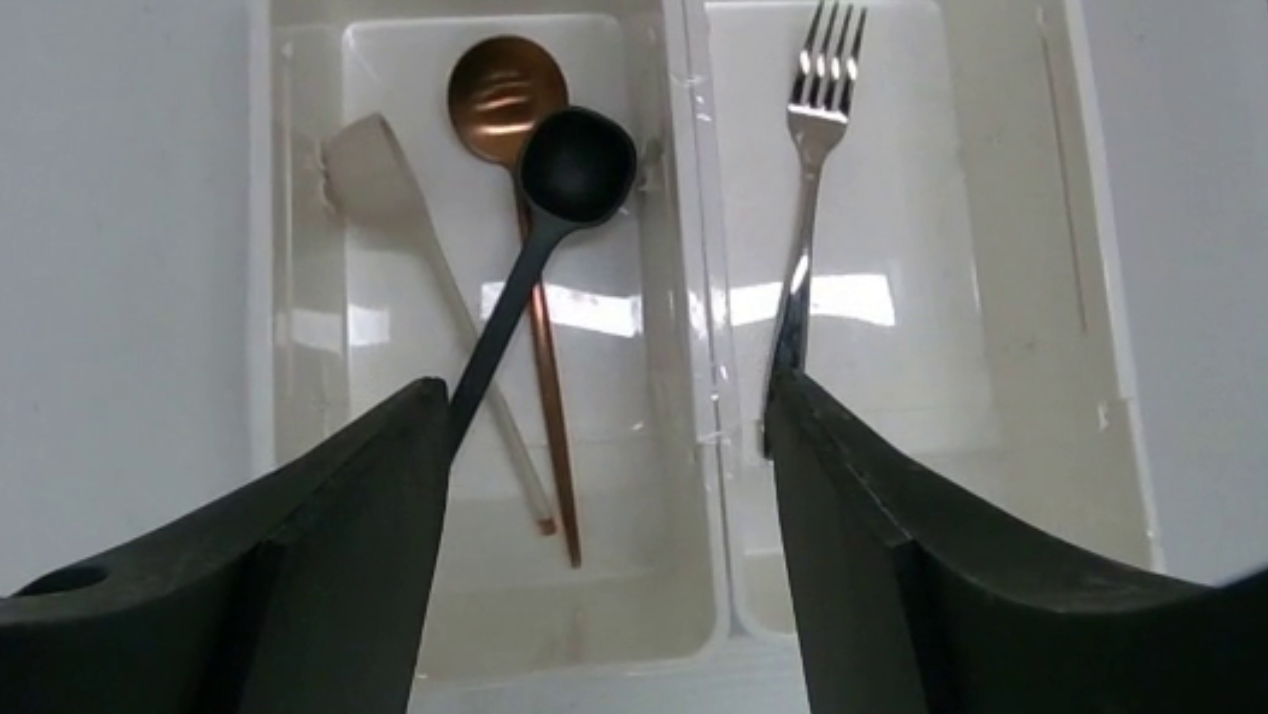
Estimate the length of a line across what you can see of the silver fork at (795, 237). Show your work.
Real span ~ 19.3 cm
Endpoints: (759, 433), (838, 4)
Apparent span = sqrt((838 - 759)**2 + (433 - 4)**2) = 436 px
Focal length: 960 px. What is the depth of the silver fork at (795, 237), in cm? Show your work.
Distance = focal length * real span / apparent span = 960 * 19.3 / 436 = 42.5 cm
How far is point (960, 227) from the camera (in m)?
0.412
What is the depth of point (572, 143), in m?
0.373
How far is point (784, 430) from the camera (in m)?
0.131
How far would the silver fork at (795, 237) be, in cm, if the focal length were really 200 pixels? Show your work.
Distance = focal length * real span / apparent span = 200 * 19.3 / 436 = 8.9 cm
